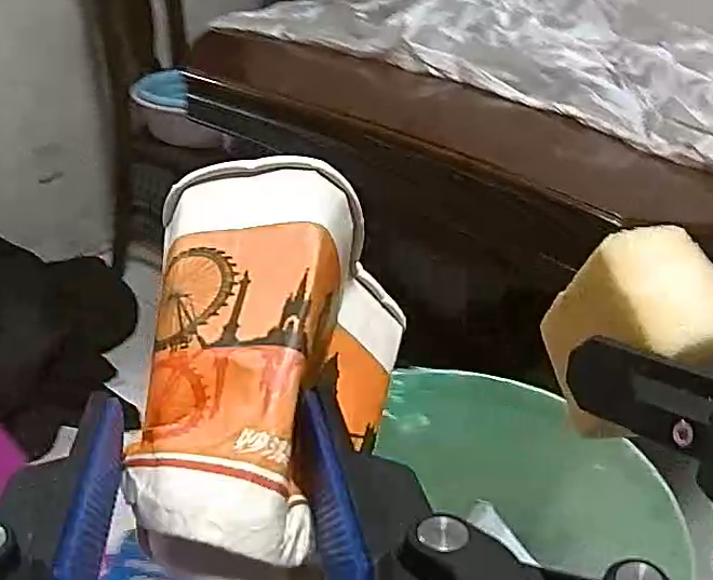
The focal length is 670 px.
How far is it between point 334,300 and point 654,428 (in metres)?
0.076

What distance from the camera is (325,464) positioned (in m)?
0.096

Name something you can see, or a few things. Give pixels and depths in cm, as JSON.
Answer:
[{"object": "crushed paper cup", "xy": [246, 373], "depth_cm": 11.2}, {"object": "bin", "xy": [565, 459], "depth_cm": 40.2}]

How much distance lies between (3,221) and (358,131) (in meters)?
1.163

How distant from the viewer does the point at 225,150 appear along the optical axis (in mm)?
1386

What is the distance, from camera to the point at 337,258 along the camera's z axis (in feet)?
0.440

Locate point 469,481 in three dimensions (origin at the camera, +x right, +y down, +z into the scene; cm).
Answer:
(7.8, 12.6, 42.5)

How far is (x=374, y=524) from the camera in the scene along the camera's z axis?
0.084 m

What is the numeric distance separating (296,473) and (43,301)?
1.417 metres

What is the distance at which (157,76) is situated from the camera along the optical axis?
1491 millimetres

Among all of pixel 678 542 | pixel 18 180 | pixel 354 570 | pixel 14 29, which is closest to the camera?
pixel 354 570

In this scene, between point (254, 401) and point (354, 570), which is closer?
point (354, 570)

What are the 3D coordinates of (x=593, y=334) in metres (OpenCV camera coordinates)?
(0.061, 0.012, 0.161)

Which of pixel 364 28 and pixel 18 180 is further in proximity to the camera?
pixel 18 180

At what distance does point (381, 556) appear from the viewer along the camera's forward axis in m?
0.078

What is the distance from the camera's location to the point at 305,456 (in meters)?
0.108

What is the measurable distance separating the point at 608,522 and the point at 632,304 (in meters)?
0.286

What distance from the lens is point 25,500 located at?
8.1 centimetres
